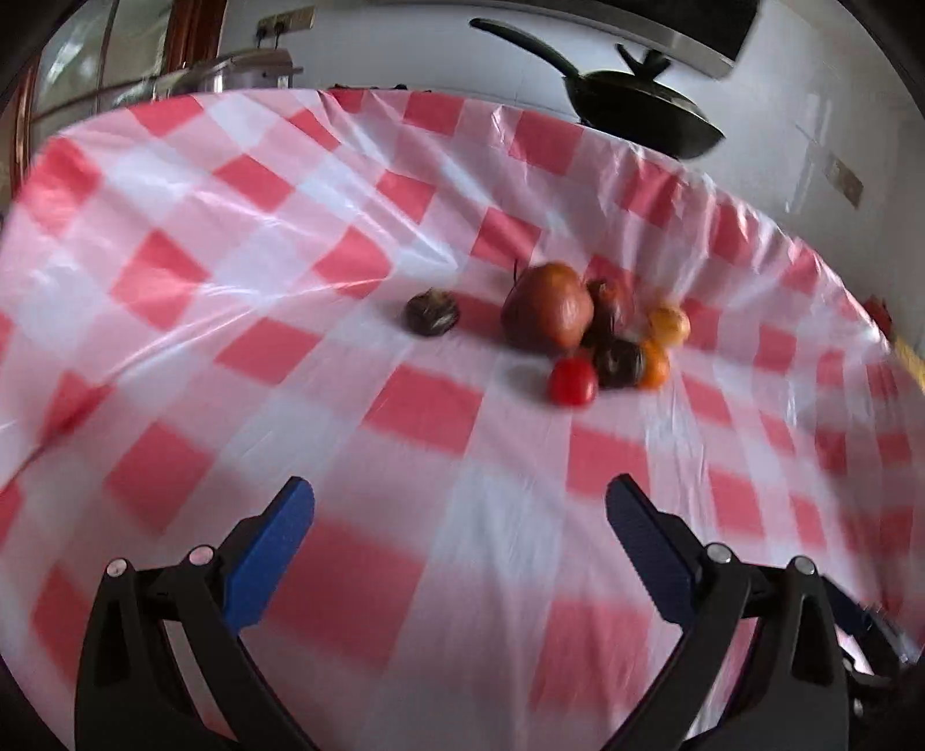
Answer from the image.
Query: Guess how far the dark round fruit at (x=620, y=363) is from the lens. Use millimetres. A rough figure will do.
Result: Measured from the camera, the dark round fruit at (x=620, y=363) is 221 millimetres away.
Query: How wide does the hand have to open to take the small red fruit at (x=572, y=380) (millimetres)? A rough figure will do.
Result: From the image, the width of the small red fruit at (x=572, y=380) is estimated at 31 millimetres.
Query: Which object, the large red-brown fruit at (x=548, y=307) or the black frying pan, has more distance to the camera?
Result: Of the large red-brown fruit at (x=548, y=307) and the black frying pan, the more distant from the viewpoint is the black frying pan.
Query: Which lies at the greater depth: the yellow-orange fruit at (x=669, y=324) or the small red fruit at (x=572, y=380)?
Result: When the yellow-orange fruit at (x=669, y=324) and the small red fruit at (x=572, y=380) are compared by camera distance, the farther is the yellow-orange fruit.
